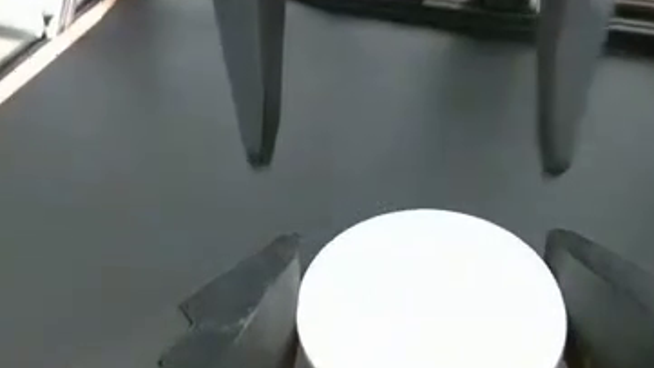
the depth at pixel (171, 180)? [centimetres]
37 centimetres
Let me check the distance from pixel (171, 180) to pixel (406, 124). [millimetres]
160 millimetres
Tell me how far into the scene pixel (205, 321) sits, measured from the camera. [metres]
0.07 metres
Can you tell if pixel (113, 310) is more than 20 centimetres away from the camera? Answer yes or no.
yes
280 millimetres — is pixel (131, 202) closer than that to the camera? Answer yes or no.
no
